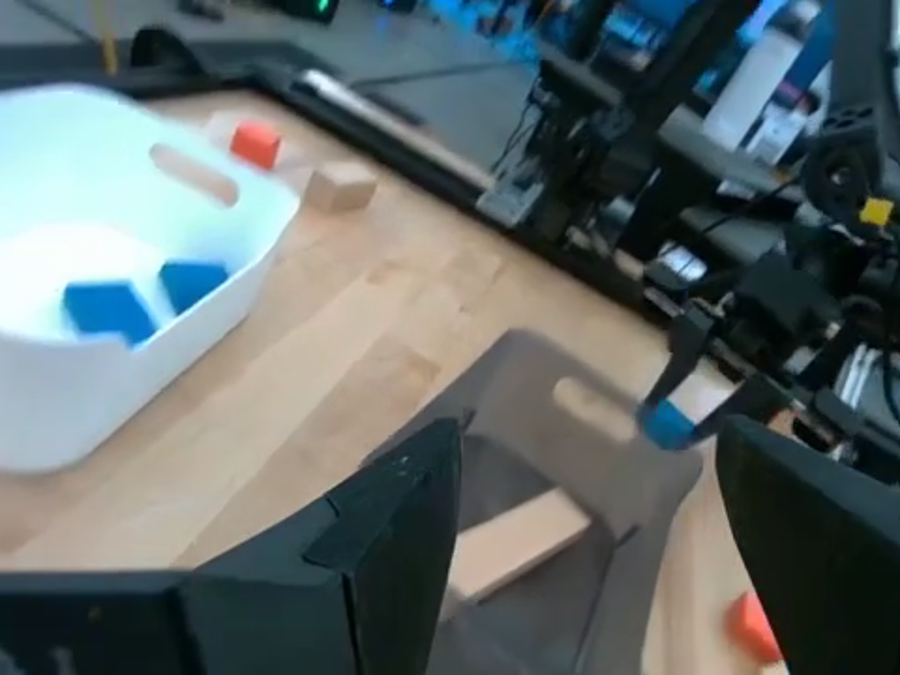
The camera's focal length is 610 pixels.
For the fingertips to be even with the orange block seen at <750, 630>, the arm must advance 18.5cm.
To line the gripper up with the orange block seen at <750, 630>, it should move 12.3cm right and 23.0cm down.
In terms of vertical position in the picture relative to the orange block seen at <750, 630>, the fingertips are further up.
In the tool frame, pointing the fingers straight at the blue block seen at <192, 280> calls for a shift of 20.9cm left and 3.1cm down.
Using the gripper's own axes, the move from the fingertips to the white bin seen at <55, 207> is 28.1cm left, 1.1cm up and 25.1cm forward.
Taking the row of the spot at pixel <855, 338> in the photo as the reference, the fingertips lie below it.
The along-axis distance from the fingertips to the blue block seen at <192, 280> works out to 25.0cm.
